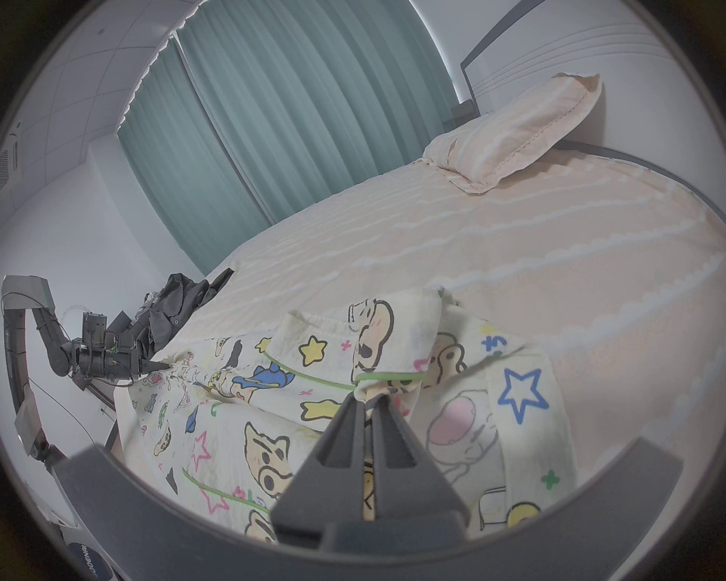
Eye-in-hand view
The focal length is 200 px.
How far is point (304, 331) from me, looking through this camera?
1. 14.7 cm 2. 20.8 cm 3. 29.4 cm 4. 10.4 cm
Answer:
1.
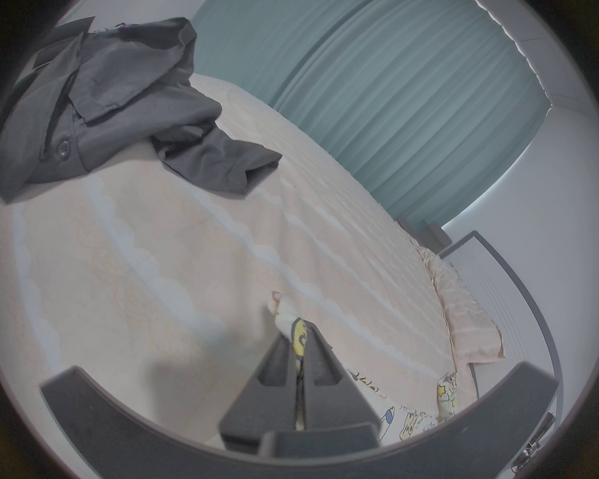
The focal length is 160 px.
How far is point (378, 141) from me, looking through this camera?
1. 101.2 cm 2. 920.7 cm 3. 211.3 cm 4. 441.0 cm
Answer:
1.
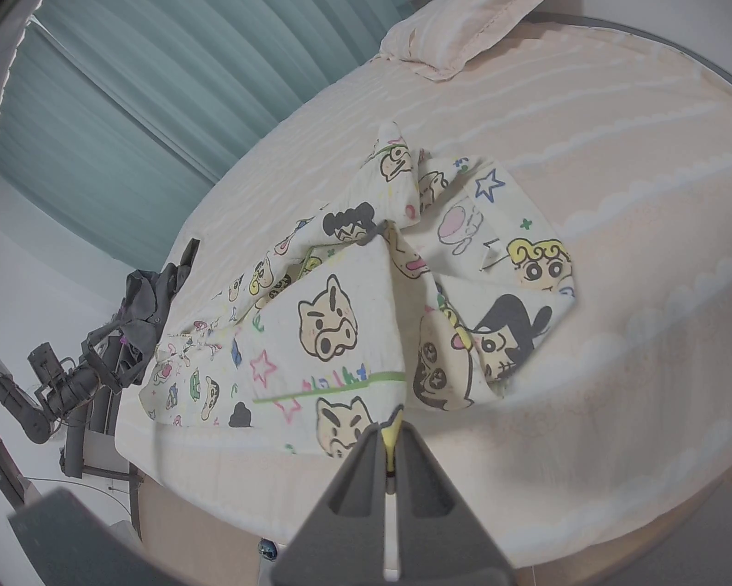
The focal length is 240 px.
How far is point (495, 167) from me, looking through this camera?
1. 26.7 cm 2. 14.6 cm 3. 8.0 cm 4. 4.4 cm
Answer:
2.
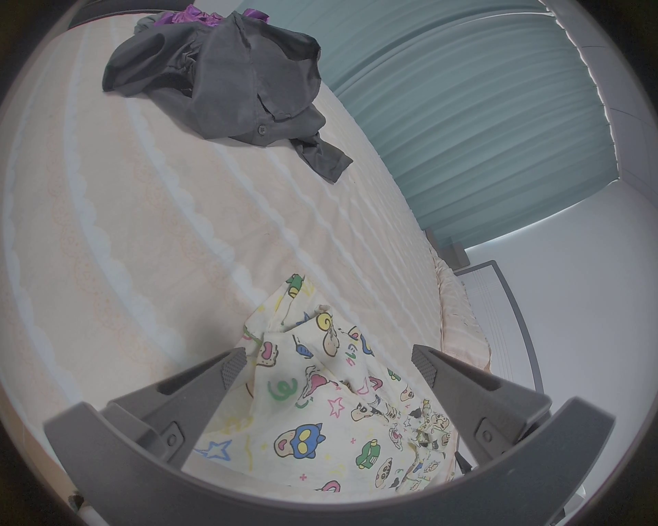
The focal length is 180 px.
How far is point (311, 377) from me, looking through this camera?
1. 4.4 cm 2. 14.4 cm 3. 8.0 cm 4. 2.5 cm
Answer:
2.
